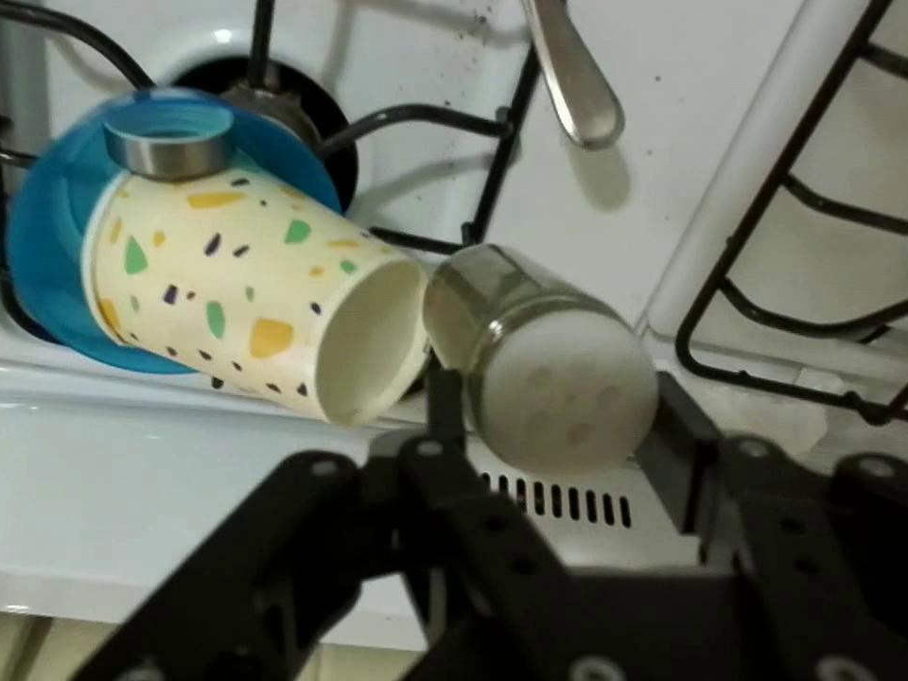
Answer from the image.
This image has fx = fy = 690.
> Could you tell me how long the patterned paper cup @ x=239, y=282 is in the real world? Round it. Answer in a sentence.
In real life, the patterned paper cup @ x=239, y=282 is about 13 cm long.
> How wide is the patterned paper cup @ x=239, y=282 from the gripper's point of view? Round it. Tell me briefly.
The patterned paper cup @ x=239, y=282 is approximately 7 cm in width.
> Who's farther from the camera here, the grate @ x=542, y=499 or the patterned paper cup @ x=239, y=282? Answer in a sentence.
Depth comparison of the grate @ x=542, y=499 and the patterned paper cup @ x=239, y=282: the farther is the grate.
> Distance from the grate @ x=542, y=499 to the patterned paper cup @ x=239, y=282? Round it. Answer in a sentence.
The patterned paper cup @ x=239, y=282 and the grate @ x=542, y=499 sit about 27 cm from each other.
